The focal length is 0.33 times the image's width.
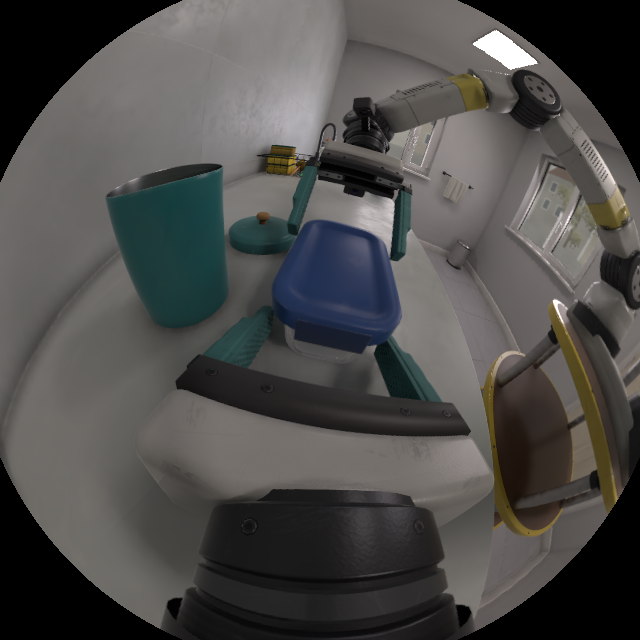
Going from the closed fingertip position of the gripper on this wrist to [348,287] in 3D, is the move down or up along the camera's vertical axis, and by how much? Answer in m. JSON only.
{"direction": "up", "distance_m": 0.036}

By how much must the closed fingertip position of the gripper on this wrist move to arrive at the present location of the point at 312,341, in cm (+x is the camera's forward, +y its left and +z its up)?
(-4.2, 1.1, -0.4)

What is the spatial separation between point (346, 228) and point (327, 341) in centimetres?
15.8

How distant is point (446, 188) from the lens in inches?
73.79

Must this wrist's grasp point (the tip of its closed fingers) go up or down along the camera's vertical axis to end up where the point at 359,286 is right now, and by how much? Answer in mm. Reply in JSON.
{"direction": "up", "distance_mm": 37}

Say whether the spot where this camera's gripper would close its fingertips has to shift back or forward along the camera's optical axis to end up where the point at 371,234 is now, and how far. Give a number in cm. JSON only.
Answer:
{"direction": "forward", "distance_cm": 4.9}

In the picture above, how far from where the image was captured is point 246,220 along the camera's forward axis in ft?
0.989

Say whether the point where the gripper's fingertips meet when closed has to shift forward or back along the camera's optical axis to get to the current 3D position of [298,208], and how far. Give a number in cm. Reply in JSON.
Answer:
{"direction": "forward", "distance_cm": 2.1}

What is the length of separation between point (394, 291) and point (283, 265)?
91 mm

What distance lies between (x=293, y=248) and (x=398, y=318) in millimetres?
106

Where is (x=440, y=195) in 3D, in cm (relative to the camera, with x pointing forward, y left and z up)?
(201.9, -152.2, 157.3)

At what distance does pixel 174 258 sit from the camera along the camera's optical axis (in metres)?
0.125

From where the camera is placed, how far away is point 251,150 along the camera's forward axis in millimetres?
572

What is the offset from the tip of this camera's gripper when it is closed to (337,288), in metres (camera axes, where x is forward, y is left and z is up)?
(-0.030, -0.008, 0.034)

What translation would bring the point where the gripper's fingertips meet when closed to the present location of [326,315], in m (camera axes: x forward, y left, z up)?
(-0.056, 0.002, 0.013)

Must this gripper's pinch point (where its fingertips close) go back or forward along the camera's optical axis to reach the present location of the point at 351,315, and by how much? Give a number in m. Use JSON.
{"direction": "back", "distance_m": 0.052}

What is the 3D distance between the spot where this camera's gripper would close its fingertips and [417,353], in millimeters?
109

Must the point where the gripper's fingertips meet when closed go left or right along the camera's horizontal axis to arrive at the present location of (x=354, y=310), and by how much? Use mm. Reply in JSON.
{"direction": "right", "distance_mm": 18}

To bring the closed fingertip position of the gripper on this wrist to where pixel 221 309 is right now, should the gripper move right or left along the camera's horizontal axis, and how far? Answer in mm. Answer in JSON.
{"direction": "left", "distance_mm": 108}

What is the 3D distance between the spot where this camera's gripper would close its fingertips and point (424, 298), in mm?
187
